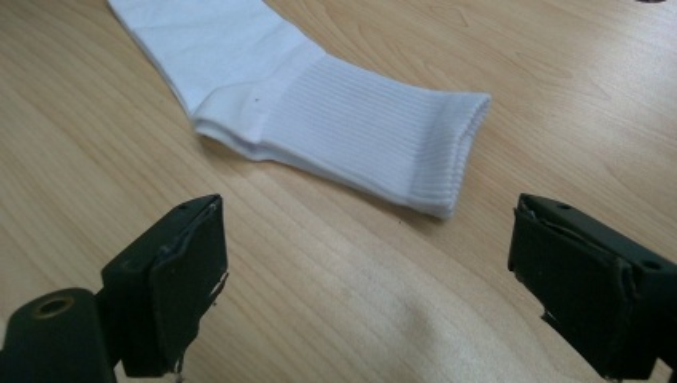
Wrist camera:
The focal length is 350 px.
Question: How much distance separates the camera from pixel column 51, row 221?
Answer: About 16.8 cm from the camera.

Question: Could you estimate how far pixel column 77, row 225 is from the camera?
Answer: Around 16.7 cm.

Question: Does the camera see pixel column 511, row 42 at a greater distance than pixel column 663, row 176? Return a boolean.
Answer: True

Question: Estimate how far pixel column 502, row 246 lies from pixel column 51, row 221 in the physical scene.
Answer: It comes to 21.8 cm.

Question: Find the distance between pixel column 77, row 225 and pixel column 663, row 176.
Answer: It's about 30.1 cm.

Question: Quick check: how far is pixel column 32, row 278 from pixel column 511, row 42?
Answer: Around 29.9 cm.

